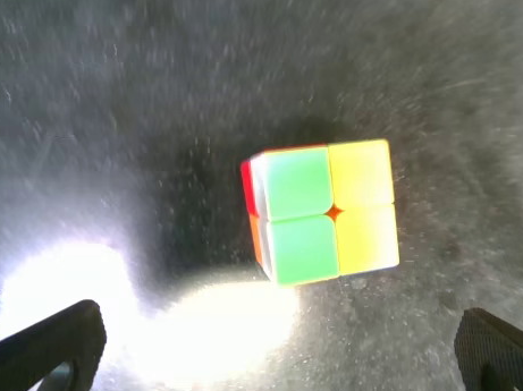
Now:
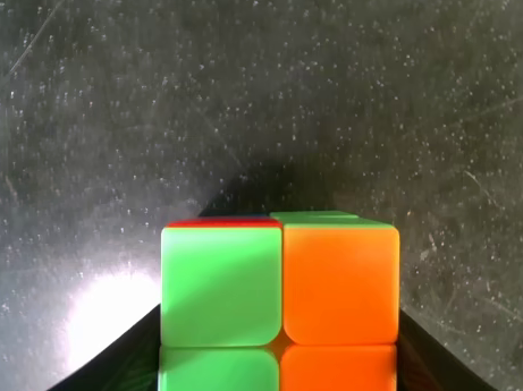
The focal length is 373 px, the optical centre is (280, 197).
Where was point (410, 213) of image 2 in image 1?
hidden
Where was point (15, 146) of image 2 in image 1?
[116, 87]
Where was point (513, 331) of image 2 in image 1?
[442, 237]
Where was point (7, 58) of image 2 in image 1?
[112, 23]
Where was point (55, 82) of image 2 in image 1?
[147, 43]
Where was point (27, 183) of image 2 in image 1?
[124, 115]
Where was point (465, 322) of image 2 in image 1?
[413, 229]
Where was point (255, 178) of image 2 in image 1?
[284, 124]
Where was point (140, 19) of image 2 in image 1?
[210, 5]
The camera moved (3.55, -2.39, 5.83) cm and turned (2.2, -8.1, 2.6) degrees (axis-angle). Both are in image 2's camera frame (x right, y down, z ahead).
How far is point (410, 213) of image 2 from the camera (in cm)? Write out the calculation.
In image 1: hidden, so can't triangulate
Depth ~ 13.3 cm
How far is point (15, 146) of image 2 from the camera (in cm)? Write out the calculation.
In image 1: (116, 87)
Lens distortion: small
Corrected for the turn = (116, 87) rotated by (-2.2, 8.1, -2.6) degrees = (173, 113)
Parallax in x = 173 - 15 = 158 px
Pixels from centre = 173 - 280 = -107 px
Depth = (focal length * move right - pixels from centre * move ahead) / parallax = (373 * 3.55 - (-107) * 5.83) / 158 = (1324.15 - (-623.81)) / 158 = 1947.96 / 158 = 12.3 cm
